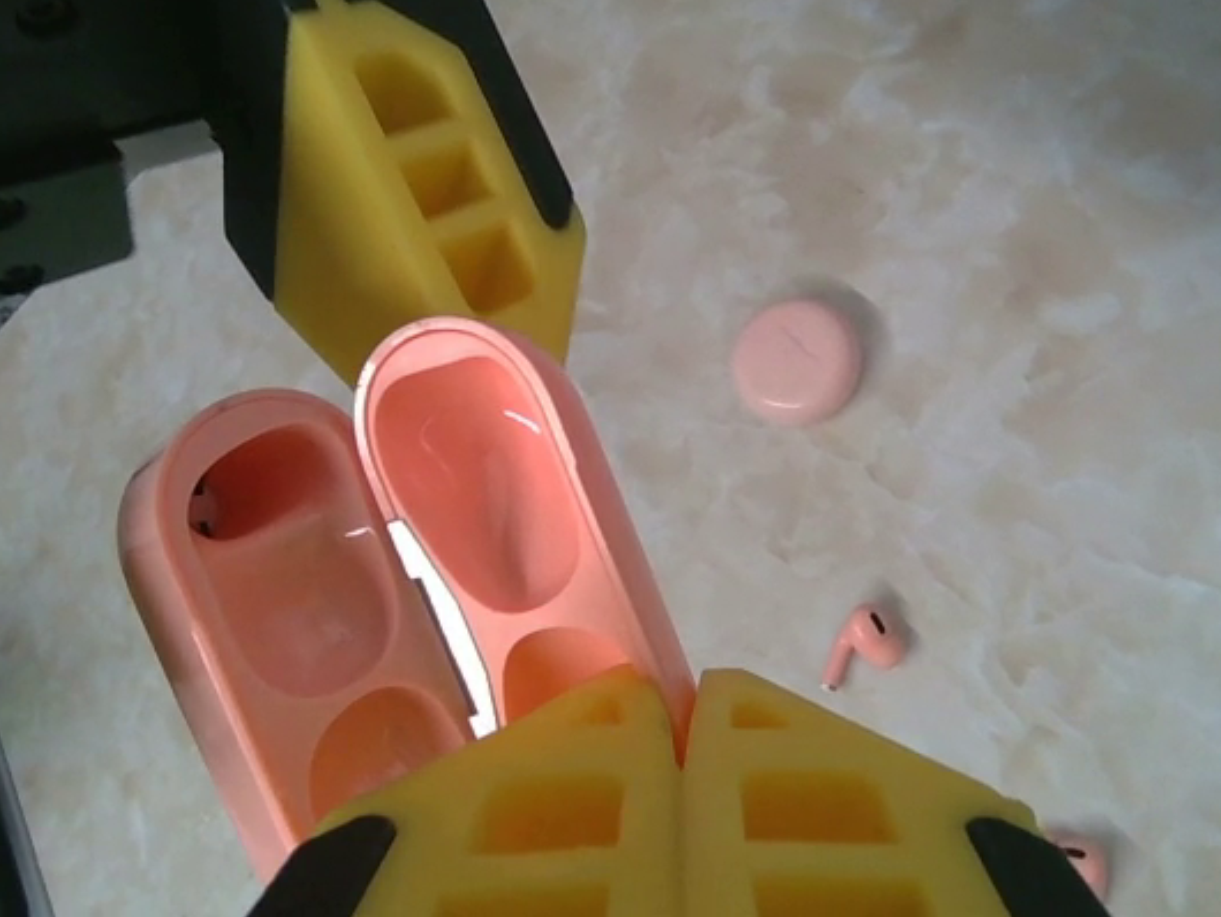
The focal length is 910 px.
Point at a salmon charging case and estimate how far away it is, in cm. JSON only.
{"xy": [369, 586], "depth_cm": 9.3}
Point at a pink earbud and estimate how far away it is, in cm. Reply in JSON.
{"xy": [871, 637], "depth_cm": 29.6}
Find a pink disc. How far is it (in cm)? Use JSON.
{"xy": [800, 355], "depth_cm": 33.2}
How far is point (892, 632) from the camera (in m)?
0.301
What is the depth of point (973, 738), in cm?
28.6
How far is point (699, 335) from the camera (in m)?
0.374
